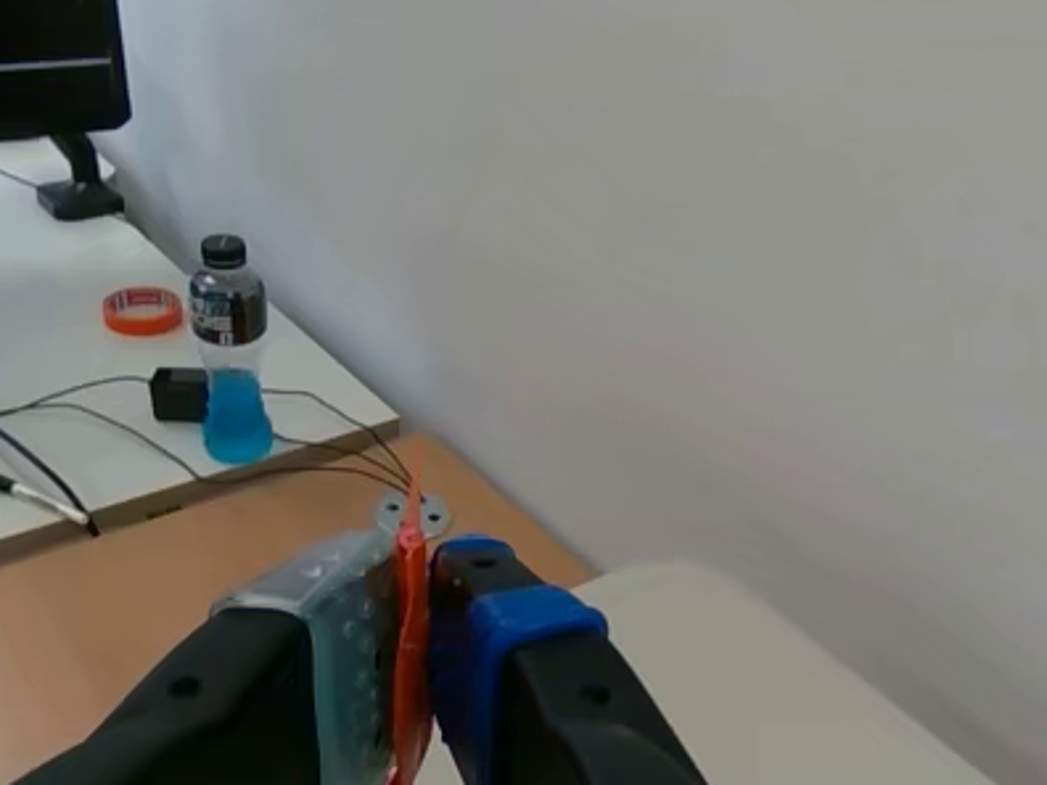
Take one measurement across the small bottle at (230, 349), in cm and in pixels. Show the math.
Real span ≈ 6.0 cm
Opposite edges: (200, 351), (264, 348)
Span in the image = sqrt((264 - 200)^2 + (351 - 348)^2) = 64 px
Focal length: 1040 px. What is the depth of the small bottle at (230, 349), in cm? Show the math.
Distance from the camera = focal length * real span / span in the image = 1040 * 6.0 / 64 = 97.5 cm
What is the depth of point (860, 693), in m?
0.586
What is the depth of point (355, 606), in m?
0.111
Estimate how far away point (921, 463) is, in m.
0.661
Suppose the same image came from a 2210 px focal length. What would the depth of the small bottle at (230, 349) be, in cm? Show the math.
Distance from the camera = focal length * real span / span in the image = 2210 * 6.0 / 64 = 207.2 cm
